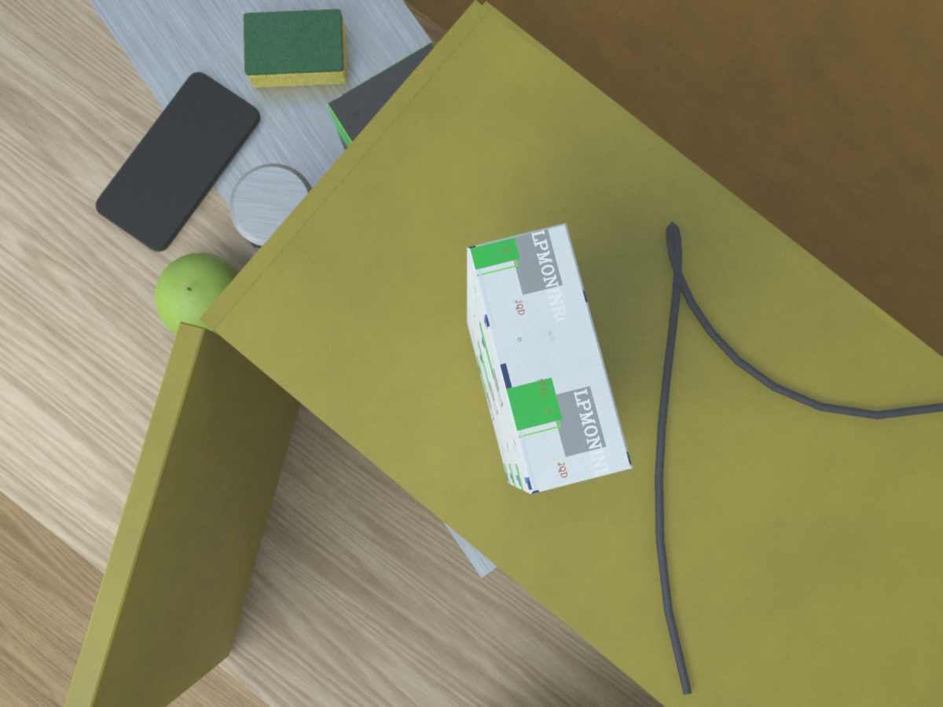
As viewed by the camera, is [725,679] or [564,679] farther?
[564,679]

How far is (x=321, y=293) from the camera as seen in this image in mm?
503

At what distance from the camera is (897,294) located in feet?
4.78

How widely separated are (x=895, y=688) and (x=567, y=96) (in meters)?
0.36

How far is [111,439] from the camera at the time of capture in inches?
32.16

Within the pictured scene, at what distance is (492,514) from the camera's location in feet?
1.61

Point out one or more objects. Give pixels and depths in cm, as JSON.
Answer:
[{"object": "sponge", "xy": [295, 48], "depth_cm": 82.3}]

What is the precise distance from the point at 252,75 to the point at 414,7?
39.65 inches

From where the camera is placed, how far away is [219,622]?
0.72 m

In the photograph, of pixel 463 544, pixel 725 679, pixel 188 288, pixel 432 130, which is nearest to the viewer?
pixel 725 679

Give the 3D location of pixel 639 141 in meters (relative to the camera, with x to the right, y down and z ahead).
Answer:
(0.092, -0.116, 0.514)

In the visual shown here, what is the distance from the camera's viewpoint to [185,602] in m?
0.61

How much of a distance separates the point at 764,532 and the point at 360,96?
0.43m

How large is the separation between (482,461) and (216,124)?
49.5 centimetres

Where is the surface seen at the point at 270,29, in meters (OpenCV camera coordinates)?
(-0.177, -0.286, 0.825)

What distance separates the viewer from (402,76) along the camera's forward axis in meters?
0.71

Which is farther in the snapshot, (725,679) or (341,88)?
(341,88)

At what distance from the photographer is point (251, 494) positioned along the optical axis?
0.72 m
